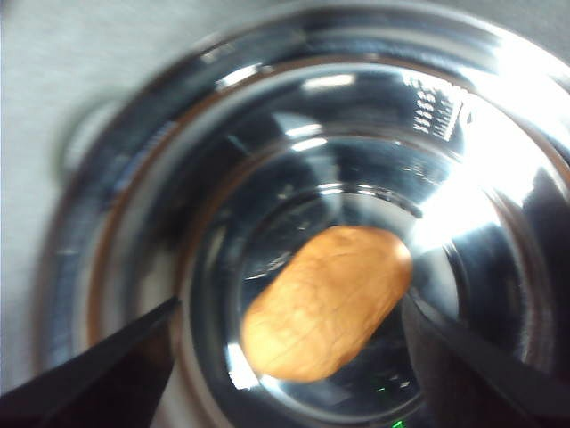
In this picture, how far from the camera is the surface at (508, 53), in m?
0.134 m
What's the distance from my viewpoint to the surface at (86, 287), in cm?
18.2 cm
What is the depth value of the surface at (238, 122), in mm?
201 mm
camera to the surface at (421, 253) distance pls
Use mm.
222 mm
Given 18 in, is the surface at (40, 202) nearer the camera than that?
yes
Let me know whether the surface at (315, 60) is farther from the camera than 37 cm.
no
